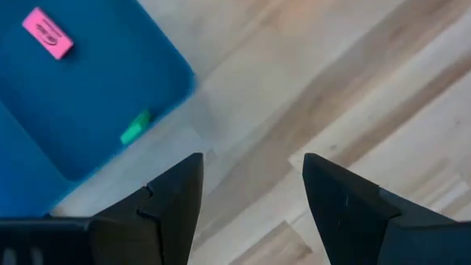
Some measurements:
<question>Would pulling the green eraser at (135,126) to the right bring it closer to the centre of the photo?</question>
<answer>yes</answer>
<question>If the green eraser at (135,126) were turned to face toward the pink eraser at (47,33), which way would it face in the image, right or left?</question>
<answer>left</answer>
